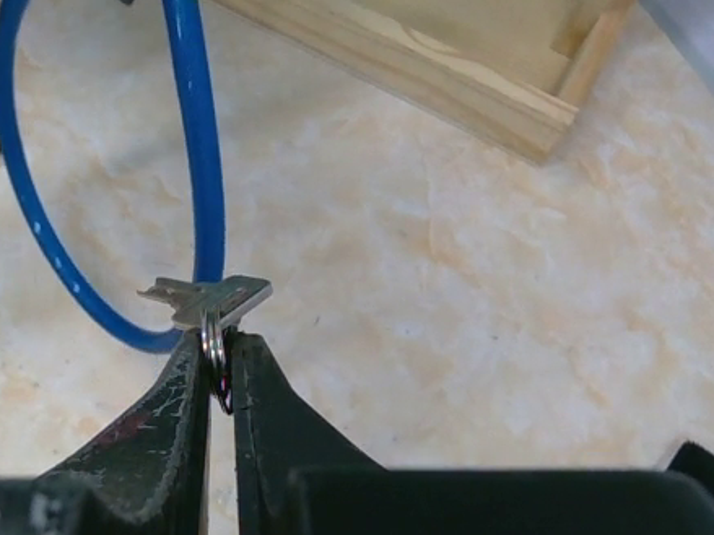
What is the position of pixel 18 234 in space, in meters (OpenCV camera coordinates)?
(-0.219, -0.021, 0.428)

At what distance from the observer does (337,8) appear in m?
0.465

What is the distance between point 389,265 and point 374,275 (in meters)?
0.012

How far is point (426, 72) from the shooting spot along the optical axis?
1.559 ft

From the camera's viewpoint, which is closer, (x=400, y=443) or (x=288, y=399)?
(x=288, y=399)

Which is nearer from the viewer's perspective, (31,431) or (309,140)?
(31,431)

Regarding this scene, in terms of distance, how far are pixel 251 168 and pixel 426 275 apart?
0.447 ft

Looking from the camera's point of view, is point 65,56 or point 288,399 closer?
point 288,399

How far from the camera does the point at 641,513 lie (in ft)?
0.119

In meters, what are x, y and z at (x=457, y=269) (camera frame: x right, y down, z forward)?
(0.063, 0.001, 0.468)

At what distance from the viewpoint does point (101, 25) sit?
0.495 m

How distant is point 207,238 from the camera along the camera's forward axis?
26.3 centimetres

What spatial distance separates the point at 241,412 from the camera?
9.8 centimetres

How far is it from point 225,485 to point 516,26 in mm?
499

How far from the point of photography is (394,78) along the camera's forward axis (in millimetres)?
494

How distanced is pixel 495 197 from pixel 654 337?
131 millimetres

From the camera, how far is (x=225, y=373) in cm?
12.1

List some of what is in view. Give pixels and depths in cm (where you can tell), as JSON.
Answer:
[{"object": "key", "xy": [210, 295], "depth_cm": 14.3}, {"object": "blue cable", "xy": [191, 98]}]
